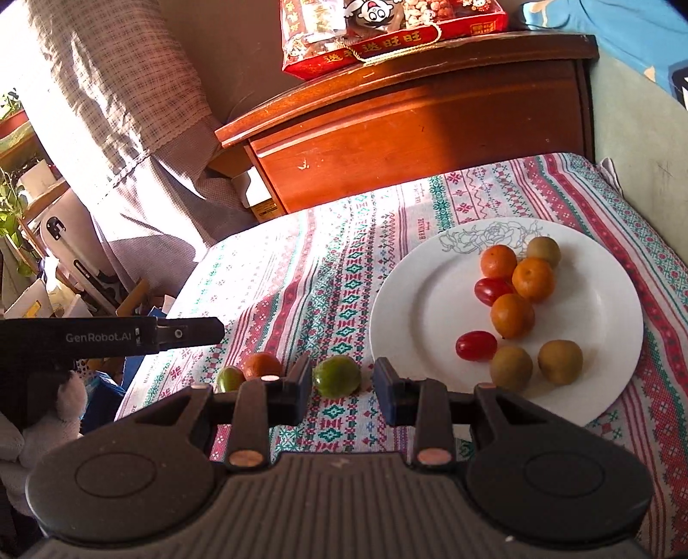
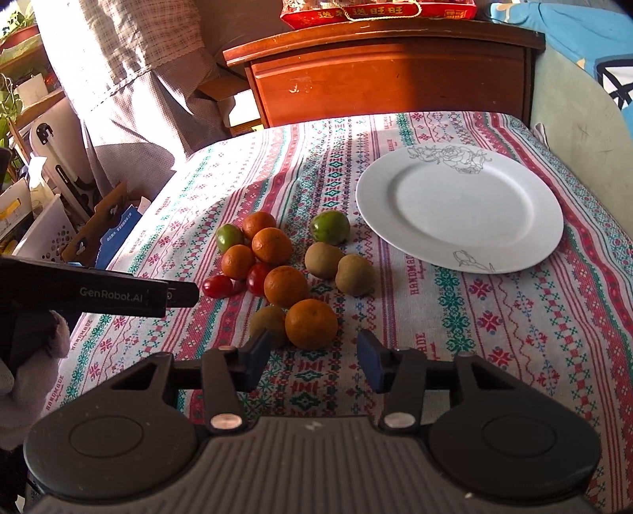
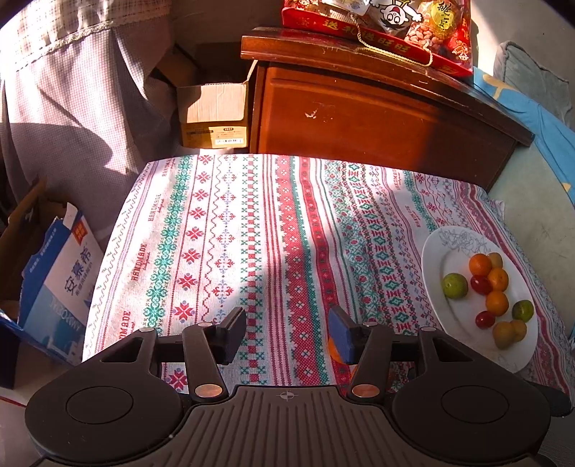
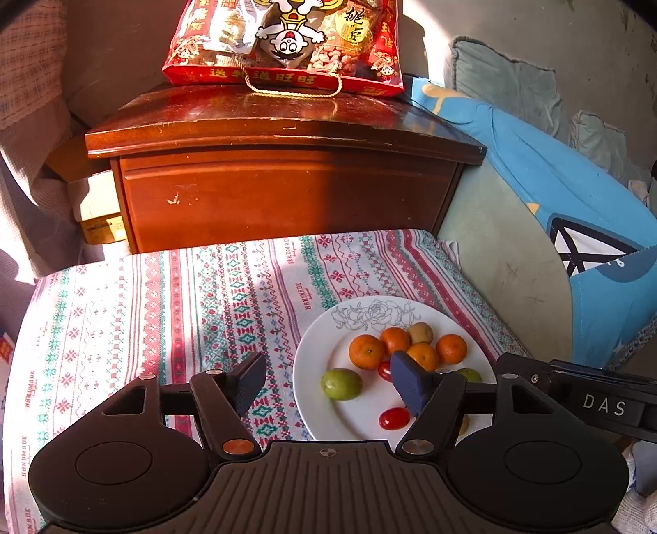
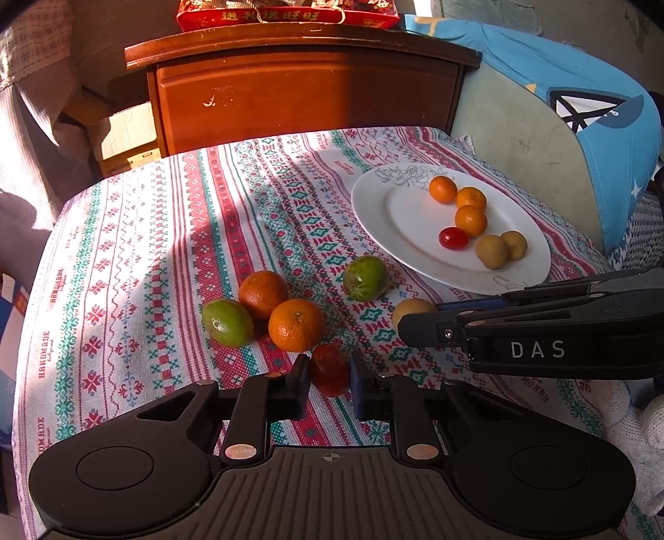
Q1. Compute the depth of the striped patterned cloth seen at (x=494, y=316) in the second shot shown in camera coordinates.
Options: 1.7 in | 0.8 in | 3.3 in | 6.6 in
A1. 6.6 in

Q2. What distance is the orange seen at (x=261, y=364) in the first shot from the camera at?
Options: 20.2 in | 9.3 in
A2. 9.3 in

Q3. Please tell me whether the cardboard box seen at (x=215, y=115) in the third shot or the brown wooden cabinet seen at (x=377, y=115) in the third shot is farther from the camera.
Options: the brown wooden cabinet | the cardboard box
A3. the cardboard box

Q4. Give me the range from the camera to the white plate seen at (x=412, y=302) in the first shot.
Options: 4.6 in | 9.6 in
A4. 9.6 in

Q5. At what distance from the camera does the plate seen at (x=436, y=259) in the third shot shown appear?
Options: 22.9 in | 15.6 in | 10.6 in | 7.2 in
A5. 10.6 in

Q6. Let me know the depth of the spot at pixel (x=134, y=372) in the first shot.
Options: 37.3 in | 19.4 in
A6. 19.4 in

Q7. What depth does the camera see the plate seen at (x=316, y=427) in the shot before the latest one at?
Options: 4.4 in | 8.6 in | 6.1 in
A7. 8.6 in

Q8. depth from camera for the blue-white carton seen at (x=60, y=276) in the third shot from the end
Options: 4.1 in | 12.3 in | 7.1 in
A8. 12.3 in

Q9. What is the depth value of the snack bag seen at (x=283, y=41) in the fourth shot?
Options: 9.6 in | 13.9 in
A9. 13.9 in

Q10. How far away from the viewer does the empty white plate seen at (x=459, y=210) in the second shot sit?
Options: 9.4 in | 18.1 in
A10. 9.4 in

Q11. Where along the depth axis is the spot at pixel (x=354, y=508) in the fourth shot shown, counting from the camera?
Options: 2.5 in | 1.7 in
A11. 1.7 in

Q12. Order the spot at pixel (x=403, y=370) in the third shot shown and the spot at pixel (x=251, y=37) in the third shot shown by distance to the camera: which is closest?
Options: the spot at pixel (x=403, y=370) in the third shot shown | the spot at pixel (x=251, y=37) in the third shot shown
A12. the spot at pixel (x=403, y=370) in the third shot shown

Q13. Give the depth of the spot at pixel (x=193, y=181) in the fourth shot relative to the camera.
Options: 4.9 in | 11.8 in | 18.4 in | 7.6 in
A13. 11.8 in

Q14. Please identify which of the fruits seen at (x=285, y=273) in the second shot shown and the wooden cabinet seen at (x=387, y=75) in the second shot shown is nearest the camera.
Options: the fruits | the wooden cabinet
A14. the fruits

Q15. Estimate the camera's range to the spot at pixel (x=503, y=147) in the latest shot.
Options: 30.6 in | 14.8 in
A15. 14.8 in

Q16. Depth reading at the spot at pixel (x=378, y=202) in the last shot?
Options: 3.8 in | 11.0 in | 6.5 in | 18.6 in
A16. 11.0 in

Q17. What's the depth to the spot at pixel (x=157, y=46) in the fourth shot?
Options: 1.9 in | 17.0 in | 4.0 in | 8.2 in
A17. 17.0 in

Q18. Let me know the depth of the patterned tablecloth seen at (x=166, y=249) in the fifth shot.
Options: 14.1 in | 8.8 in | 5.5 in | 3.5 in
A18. 8.8 in

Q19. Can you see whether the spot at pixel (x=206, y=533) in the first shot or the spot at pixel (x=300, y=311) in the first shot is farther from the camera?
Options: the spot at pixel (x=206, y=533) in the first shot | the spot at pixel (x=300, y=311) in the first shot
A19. the spot at pixel (x=300, y=311) in the first shot

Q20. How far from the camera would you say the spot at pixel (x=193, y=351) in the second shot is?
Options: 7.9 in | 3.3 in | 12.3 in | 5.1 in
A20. 7.9 in

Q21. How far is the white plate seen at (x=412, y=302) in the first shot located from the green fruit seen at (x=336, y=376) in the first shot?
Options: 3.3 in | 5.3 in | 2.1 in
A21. 3.3 in

